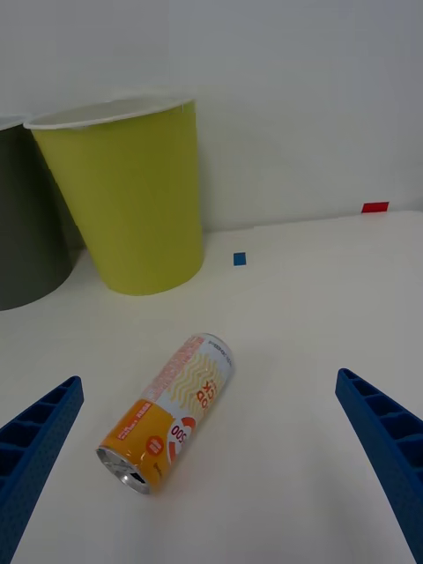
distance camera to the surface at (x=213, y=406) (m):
0.322
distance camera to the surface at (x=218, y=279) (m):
0.494
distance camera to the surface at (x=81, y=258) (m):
0.598
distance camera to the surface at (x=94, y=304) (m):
0.479
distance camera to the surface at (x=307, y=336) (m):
0.382
